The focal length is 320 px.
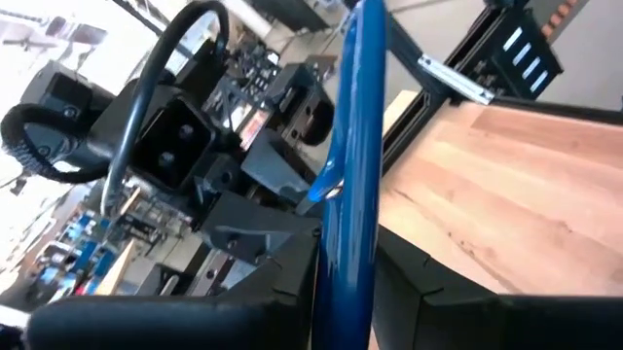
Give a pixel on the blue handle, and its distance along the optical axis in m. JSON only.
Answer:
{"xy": [349, 224], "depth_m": 0.070}

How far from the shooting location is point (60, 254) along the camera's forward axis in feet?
13.906

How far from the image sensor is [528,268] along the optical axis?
0.365m

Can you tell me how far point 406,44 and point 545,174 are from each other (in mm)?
337

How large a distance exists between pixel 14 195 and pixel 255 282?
565.4cm

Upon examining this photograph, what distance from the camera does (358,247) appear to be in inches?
2.70

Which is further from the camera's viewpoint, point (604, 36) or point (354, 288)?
point (604, 36)

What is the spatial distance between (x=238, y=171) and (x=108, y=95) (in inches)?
4.12

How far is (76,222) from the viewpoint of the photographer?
4464 millimetres

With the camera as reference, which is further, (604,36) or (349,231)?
(604,36)

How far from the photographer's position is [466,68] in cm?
64.6

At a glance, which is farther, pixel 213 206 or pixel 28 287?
pixel 28 287

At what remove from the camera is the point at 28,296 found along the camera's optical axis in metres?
3.884

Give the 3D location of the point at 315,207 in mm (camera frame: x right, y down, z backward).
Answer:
(1, 15, -158)

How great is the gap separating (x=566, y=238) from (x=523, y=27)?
0.492m

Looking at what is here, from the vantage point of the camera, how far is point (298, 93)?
0.225 m

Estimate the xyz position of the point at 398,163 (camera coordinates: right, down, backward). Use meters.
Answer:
(0.180, -0.030, -0.670)

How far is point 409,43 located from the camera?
59.6cm
